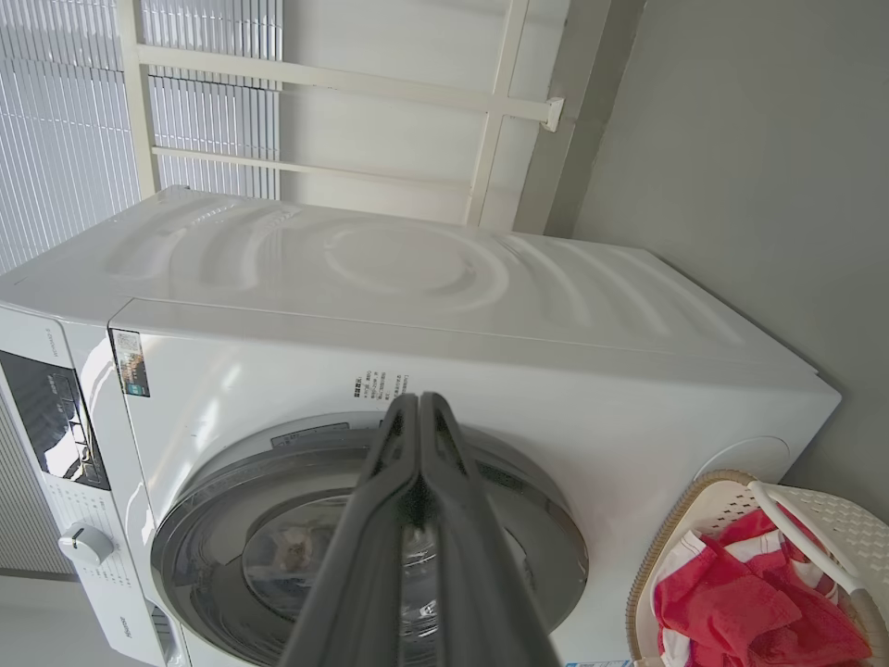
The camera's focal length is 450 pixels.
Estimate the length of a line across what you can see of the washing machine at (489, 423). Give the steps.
Physical span ≈ 79.8 cm
Edges: (18, 429), (824, 420)
Apparent span = √((824 - 18)² + (429 - 420)²) = 806 px
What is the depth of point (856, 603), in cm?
27.9
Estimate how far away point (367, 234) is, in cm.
64.4
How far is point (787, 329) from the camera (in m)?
0.516
